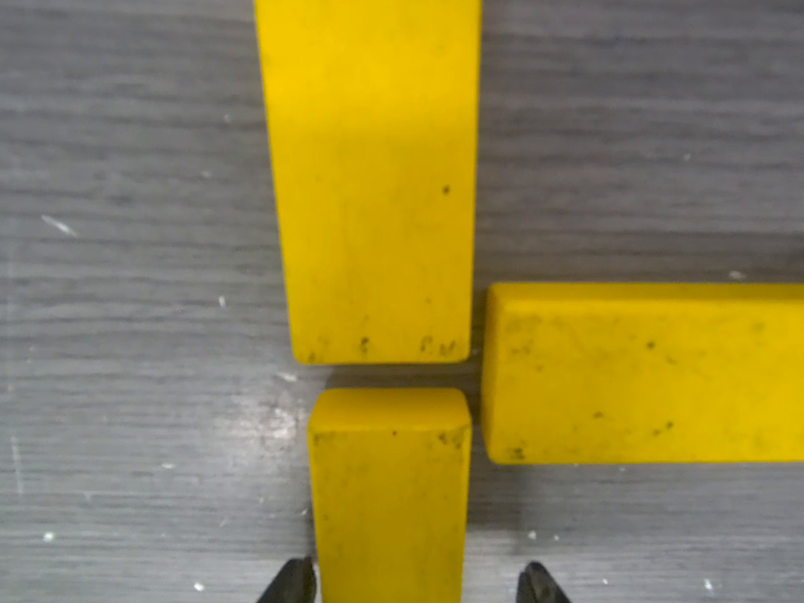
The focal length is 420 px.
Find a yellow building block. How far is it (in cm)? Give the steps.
Pixel: (389, 441)
Endpoints: (317, 550), (463, 550)
Span in the image = 463 - 317 = 146 px
Physical span: about 2.7 cm
Distance = focal length * physical span / span in the image = 420 * 2.7 / 146 = 7.8 cm
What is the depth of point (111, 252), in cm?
7.4
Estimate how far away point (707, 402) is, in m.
0.070
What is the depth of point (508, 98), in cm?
6.6
